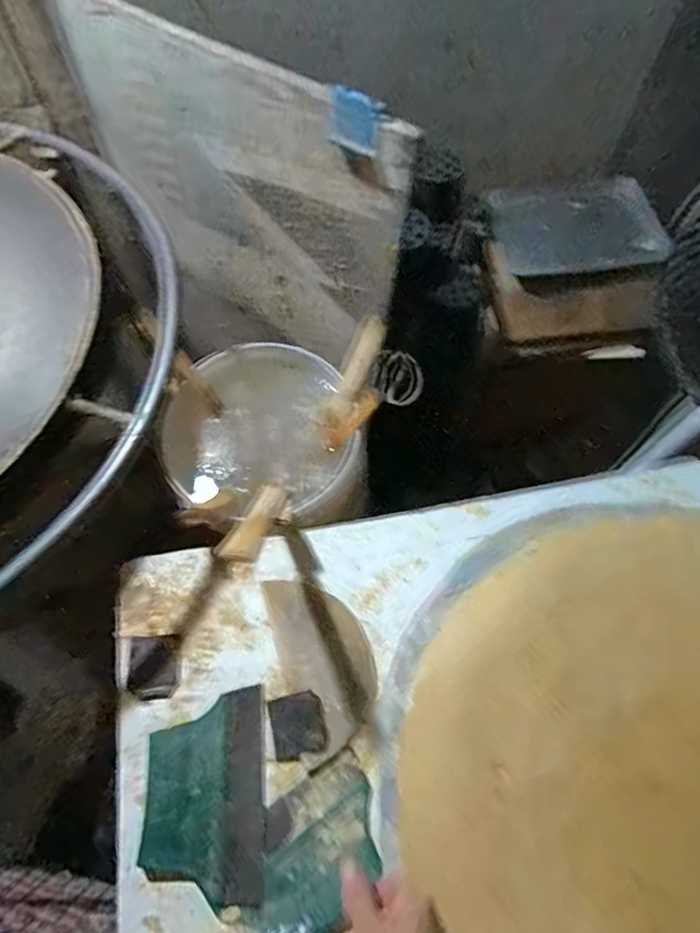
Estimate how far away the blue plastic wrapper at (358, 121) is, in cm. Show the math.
Edges: (358, 91), (358, 154)
Actual span ~ 7.4 cm
Span in the image = 154 - 91 = 63 px
Focal length ~ 520 px
Depth = focal length * actual span / span in the image = 520 * 7.4 / 63 = 61.1 cm
